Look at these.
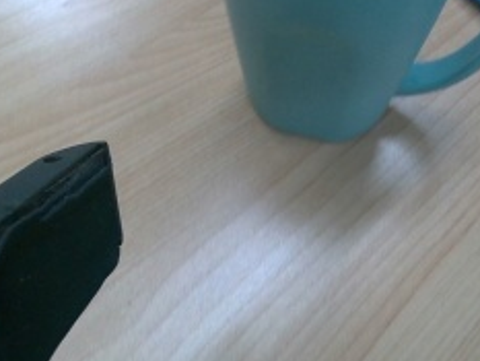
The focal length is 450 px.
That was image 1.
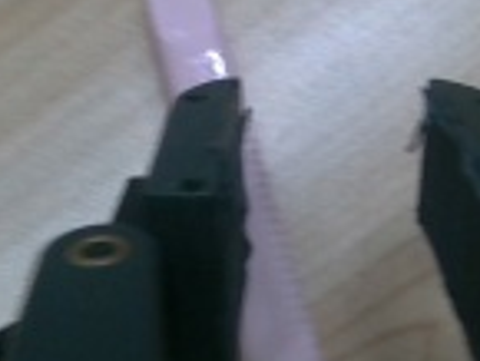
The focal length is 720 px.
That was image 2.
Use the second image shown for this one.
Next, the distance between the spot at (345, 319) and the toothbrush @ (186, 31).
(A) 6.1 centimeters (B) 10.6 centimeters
A
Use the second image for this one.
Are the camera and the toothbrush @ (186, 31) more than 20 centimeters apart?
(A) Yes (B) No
B
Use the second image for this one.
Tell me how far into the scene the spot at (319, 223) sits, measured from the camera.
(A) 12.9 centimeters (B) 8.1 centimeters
A
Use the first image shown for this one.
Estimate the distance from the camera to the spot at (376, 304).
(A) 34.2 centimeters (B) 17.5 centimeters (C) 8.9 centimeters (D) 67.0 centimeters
B
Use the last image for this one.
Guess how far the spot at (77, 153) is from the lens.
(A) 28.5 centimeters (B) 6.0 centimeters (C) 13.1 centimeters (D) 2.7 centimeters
C
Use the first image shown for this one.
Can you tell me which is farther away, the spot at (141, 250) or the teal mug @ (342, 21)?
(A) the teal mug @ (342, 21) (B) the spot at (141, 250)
B
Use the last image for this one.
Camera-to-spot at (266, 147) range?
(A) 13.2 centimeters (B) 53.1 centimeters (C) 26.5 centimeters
A
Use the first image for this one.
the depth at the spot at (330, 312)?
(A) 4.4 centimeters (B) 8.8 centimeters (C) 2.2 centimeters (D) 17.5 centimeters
D
